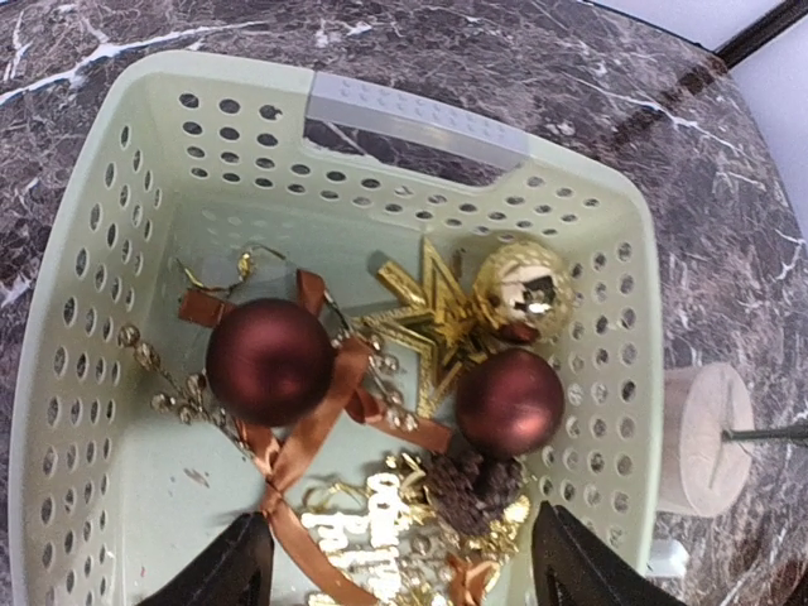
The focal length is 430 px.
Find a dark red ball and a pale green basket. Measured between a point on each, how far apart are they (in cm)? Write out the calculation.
Dark red ball: at (270, 352), depth ≈ 14.1 cm
Pale green basket: at (110, 514), depth ≈ 13.3 cm
Offset in the image plane ≈ 9.9 cm
Depth offset = 14.1 - 13.3 = 0.8 cm
Distance = √(offset in the image plane² + depth offset²) = √(9.9² + 0.8²) = 9.9 cm
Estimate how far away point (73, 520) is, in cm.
10.1
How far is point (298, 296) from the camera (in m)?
0.186
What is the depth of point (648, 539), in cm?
12.8
